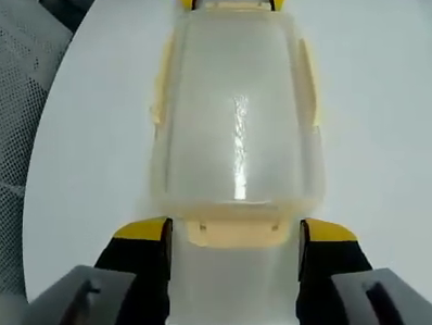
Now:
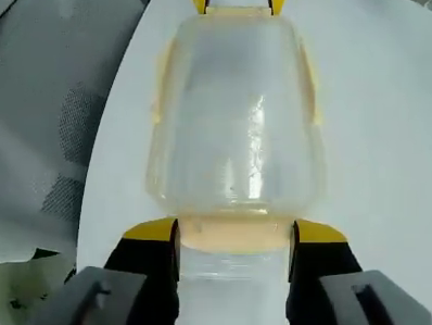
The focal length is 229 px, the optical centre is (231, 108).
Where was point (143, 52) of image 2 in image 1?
[54, 150]
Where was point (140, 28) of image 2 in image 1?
[54, 90]
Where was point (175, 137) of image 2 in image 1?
moved
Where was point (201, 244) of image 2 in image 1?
moved
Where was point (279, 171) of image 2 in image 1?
moved
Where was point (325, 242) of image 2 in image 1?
on the gripper
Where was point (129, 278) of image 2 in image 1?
on the gripper
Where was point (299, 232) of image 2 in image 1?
on the gripper
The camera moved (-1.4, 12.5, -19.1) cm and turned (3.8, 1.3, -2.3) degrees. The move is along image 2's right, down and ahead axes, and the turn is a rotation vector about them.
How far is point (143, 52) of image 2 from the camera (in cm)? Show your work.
In image 1: (54, 150)
Lens distortion: too large to triangulate
Depth ≈ 33.0 cm
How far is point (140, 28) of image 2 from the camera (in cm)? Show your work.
In image 1: (54, 90)
Lens distortion: too large to triangulate
Depth ≈ 35.9 cm
